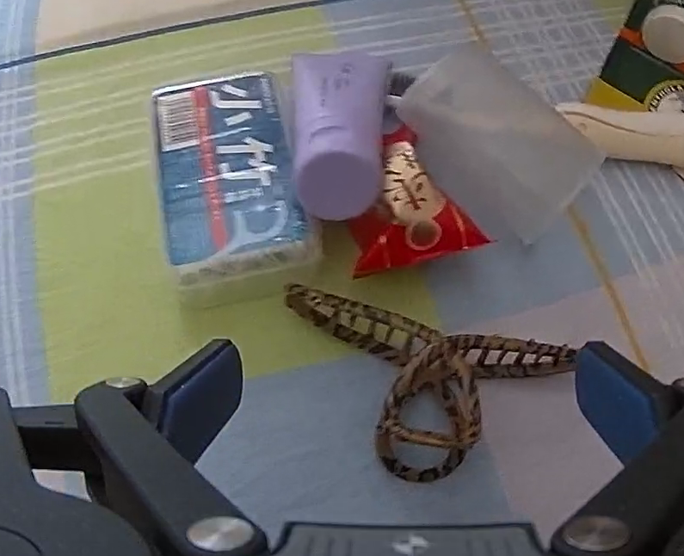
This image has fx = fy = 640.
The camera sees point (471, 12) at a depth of 29.9 centimeters.
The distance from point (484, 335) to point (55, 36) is 24.7 centimeters.
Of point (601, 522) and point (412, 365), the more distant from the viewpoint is point (412, 365).
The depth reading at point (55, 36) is 28.3 centimeters.
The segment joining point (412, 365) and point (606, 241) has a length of 10.3 centimeters.
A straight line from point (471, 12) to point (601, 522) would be 28.8 centimeters long.
